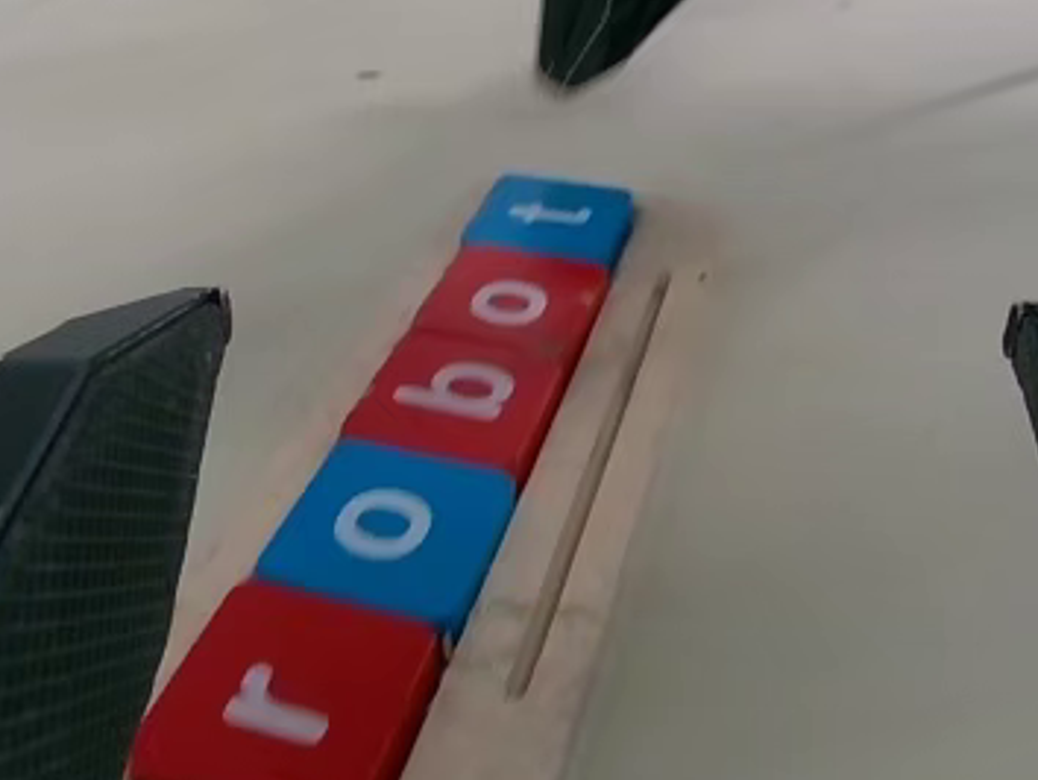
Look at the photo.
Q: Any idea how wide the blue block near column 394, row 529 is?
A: approx. 3.4 cm
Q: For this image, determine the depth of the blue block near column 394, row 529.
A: approx. 18.3 cm
